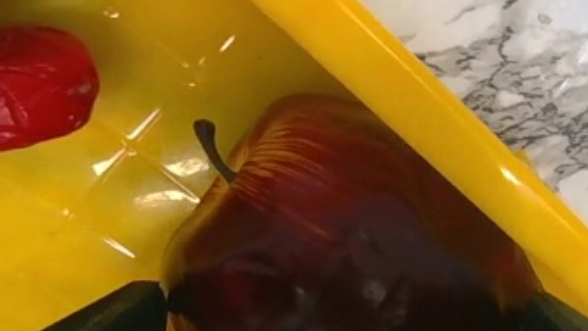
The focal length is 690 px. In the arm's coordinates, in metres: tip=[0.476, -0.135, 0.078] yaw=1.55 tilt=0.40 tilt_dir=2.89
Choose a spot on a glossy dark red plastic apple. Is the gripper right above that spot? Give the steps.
Glossy dark red plastic apple: pixel (336, 279)
Where the gripper would land: (337, 308)
Gap right in the picture ≈ 0.000 m
Gap up in the picture ≈ 0.017 m
Picture right, in the arm's axes = (cos(yaw), sin(yaw)) = (cos(1.55), sin(1.55)) = (0.021, 1.000)
Picture up, in the arm's axes = (-sin(yaw), cos(yaw)) = (-1.000, 0.021)
Move = gap right · picture right + gap up · picture up = 0.000 · (0.021, 1.000) + 0.017 · (-1.000, 0.021) = (-0.017, 0.000) m
Target = tip + move = (0.476, -0.135) + (-0.017, 0.000) = (0.459, -0.135) m
Length of the move = √((-0.017)² + 0.000²) = 0.017 m
Lined up (within 0.02 m)? 0.017 < 0.02, so yes
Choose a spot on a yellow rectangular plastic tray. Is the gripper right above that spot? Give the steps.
Yellow rectangular plastic tray: pixel (205, 13)
Where the gripper would land: (337, 308)
Gap right in the picture ≈ -0.027 m
Gap up in the picture ≈ 0.053 m
Picture right, in the arm's axes = (cos(yaw), sin(yaw)) = (cos(1.55), sin(1.55)) = (0.021, 1.000)
Picture up, in the arm's axes = (-sin(yaw), cos(yaw)) = (-1.000, 0.021)
Move = gap right · picture right + gap up · picture up = -0.027 · (0.021, 1.000) + 0.053 · (-1.000, 0.021) = (-0.054, -0.026) m
Target = tip + move = (0.476, -0.135) + (-0.054, -0.026) = (0.422, -0.161) m
Length of the move = √((-0.054)² + (-0.026)²) = 0.060 m
Lined up (within 0.02 m)? 0.060 ≥ 0.02, so no
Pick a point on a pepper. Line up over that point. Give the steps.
Pepper: pixel (18, 86)
Where the gripper would land: (337, 308)
Gap right in the picture ≈ -0.066 m
Gap up in the picture ≈ 0.044 m
Picture right, in the arm's axes = (cos(yaw), sin(yaw)) = (cos(1.55), sin(1.55)) = (0.021, 1.000)
Picture up, in the arm's axes = (-sin(yaw), cos(yaw)) = (-1.000, 0.021)
Move = gap right · picture right + gap up · picture up = -0.066 · (0.021, 1.000) + 0.044 · (-1.000, 0.021) = (-0.045, -0.065) m
Target = tip + move = (0.476, -0.135) + (-0.045, -0.065) = (0.431, -0.200) m
Length of the move = √((-0.045)² + (-0.065)²) = 0.079 m
Already lined up (within 0.02 m)? 0.079 ≥ 0.02, so no
